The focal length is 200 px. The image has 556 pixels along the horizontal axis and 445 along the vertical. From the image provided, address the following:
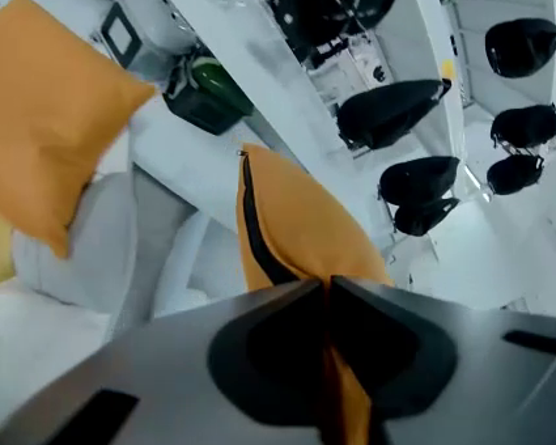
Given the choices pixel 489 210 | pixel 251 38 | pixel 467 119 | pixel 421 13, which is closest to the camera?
pixel 421 13

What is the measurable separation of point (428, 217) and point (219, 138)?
94.3 centimetres

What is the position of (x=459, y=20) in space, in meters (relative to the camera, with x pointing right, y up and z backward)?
(0.773, 0.885, -0.342)

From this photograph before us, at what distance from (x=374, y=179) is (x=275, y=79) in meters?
0.905

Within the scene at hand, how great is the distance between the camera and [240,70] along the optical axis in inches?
13.06

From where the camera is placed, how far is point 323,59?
8.845 feet

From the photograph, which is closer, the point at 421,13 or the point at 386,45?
the point at 421,13

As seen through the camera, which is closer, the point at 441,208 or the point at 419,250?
the point at 441,208

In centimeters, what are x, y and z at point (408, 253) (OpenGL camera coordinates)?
(69.4, -19.4, -93.2)

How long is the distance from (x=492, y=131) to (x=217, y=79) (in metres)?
0.913

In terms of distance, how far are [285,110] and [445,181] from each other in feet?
1.505

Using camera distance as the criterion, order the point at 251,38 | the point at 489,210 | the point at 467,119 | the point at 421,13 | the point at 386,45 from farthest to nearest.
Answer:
the point at 489,210 → the point at 467,119 → the point at 386,45 → the point at 251,38 → the point at 421,13

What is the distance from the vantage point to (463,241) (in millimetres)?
3072

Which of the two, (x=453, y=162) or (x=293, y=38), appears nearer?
(x=293, y=38)

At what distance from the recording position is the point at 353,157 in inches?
43.56

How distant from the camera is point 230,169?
0.846m

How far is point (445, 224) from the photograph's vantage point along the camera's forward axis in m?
3.433

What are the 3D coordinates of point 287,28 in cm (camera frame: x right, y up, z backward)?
(-0.2, 31.5, -23.1)

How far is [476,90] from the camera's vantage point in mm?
553

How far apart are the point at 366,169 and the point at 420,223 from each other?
1.705 feet

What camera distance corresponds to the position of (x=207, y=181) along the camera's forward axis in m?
0.732

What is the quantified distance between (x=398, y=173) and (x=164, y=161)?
741 millimetres

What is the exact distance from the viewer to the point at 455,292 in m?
2.939
